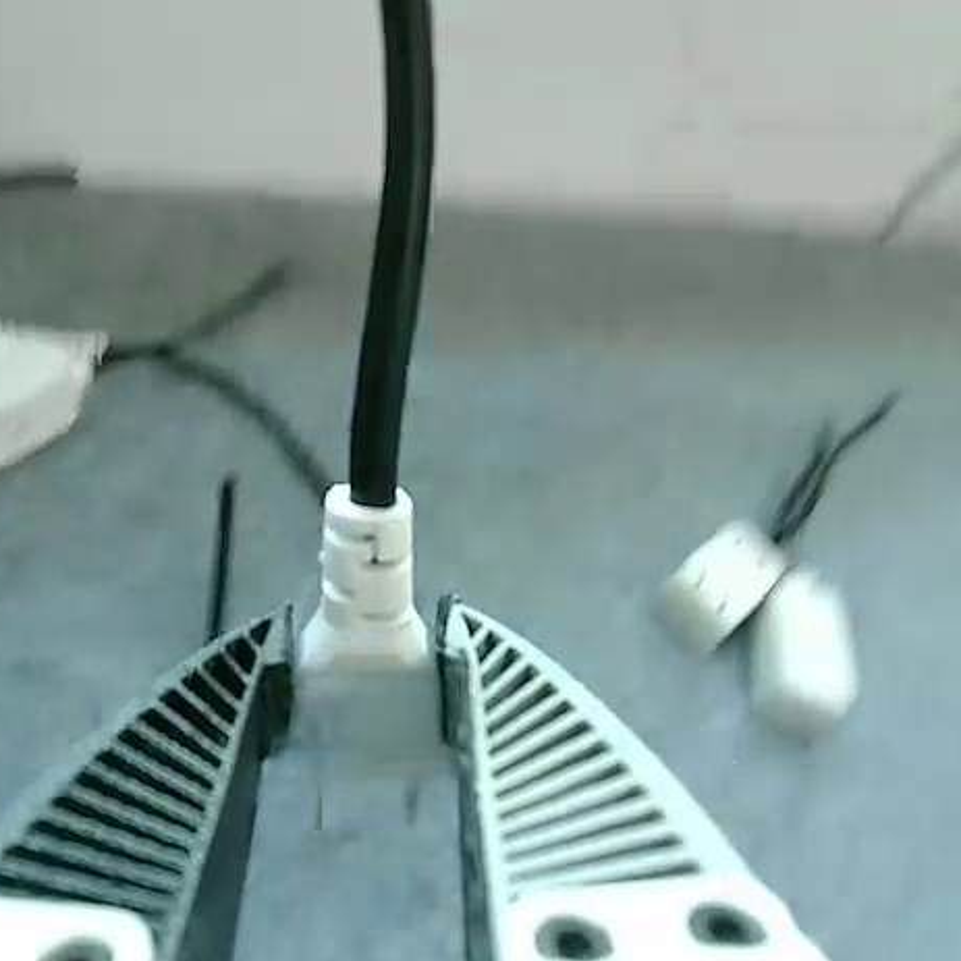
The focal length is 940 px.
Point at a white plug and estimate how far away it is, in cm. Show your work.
Position in the image: (804, 659)
Opposite edges: (805, 569), (805, 735)
Apparent size = 735 - 569 = 166 px
Physical size ≈ 6.7 cm
Distance = focal length * physical size / apparent size = 940 * 6.7 / 166 = 37.9 cm
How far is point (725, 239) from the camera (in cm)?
55.6
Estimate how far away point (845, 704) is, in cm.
35.3
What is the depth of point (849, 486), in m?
0.447
